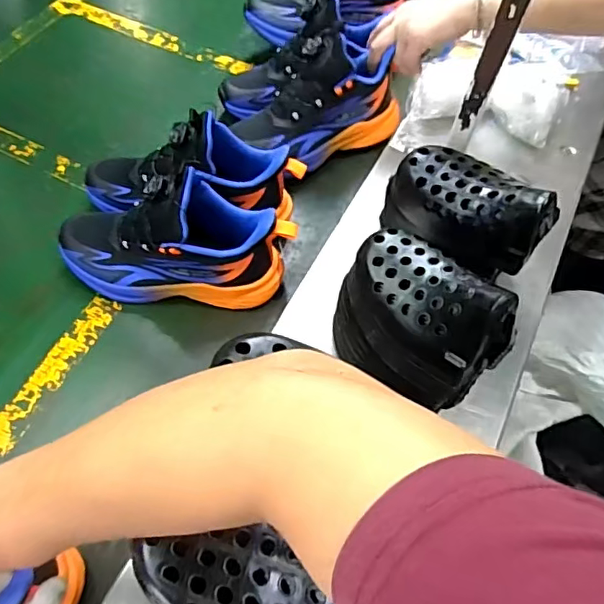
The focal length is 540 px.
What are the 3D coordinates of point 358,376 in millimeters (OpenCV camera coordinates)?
(22, 31, 223)

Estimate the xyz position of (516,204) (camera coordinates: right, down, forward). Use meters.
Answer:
(0.172, -0.079, 0.461)

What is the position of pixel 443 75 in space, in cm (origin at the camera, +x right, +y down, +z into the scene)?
(19.1, -31.3, 78.1)

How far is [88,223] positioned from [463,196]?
0.371 meters

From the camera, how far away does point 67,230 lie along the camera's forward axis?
56.4 cm

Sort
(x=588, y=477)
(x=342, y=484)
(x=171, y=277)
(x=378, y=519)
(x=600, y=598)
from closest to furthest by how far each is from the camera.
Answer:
1. (x=600, y=598)
2. (x=378, y=519)
3. (x=342, y=484)
4. (x=171, y=277)
5. (x=588, y=477)

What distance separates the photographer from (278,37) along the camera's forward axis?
0.773 metres

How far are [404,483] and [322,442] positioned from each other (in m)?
0.045

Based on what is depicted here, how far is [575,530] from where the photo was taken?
138mm

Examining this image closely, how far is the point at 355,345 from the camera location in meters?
0.504

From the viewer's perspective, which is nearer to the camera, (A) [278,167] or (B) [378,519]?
(B) [378,519]

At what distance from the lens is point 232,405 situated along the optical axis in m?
0.208

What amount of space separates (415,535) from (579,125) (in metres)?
0.790

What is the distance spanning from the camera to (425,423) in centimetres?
20.2

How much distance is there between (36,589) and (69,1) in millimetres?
919

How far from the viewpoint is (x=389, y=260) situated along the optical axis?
1.485 feet

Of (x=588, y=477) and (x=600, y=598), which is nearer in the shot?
(x=600, y=598)

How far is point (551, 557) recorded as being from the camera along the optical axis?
0.134 metres

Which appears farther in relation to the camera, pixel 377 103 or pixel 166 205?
pixel 377 103

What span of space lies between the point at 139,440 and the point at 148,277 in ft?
1.157

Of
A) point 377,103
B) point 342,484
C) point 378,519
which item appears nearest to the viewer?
point 378,519

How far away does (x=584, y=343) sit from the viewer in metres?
0.962

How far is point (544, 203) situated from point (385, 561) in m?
0.375
